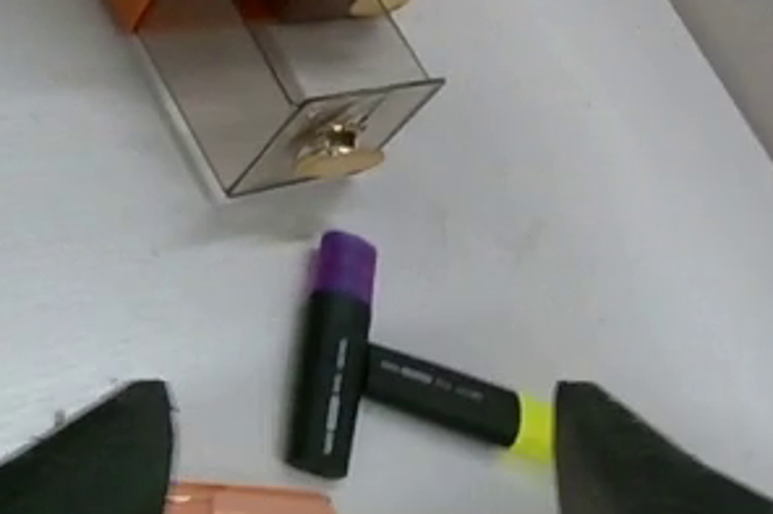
Determine whether the pen tube located at 346,262 is narrower than 5 centimetres.
1: No
2: Yes
2

Give me the depth of the pen tube located at 346,262.
1: 73.4 centimetres
2: 13.4 centimetres
3: 41.6 centimetres
4: 23.6 centimetres
3

